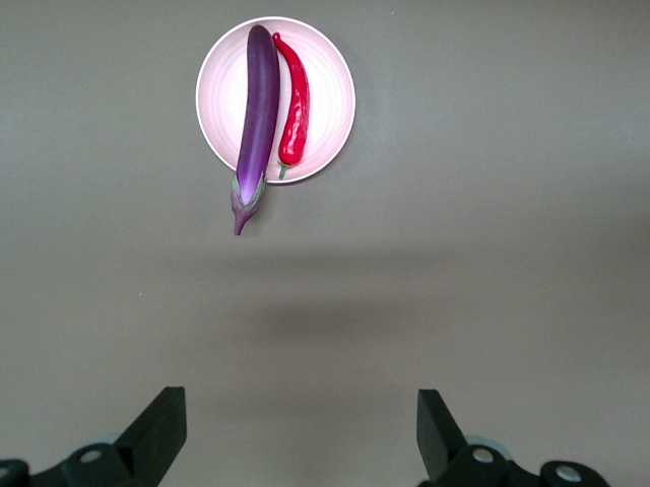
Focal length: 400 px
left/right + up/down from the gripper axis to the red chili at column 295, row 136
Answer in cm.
left: 3.2cm, up: 17.3cm
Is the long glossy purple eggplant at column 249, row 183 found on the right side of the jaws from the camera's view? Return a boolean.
false
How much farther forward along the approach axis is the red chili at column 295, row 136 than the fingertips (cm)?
approx. 34.7cm
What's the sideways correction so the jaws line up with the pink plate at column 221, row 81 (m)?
left: 0.125m
